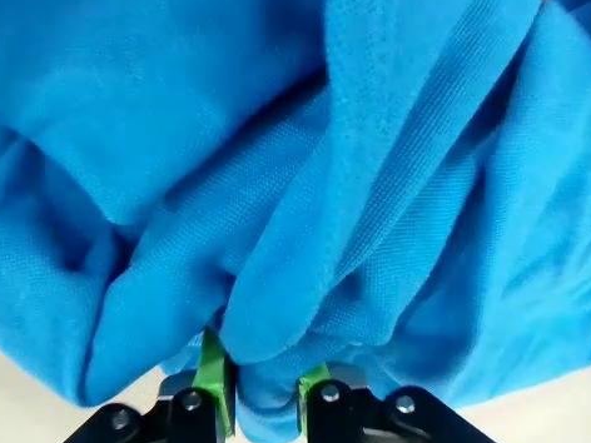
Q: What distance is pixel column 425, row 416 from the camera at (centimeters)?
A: 10.0 centimeters.
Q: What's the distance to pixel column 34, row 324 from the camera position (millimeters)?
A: 113 millimeters.
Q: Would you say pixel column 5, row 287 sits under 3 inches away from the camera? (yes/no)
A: No.
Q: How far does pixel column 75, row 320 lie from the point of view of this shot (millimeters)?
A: 116 millimeters.
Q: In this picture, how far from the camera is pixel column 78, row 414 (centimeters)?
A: 20.2 centimeters.
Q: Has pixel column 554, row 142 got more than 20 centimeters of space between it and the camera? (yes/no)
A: No.
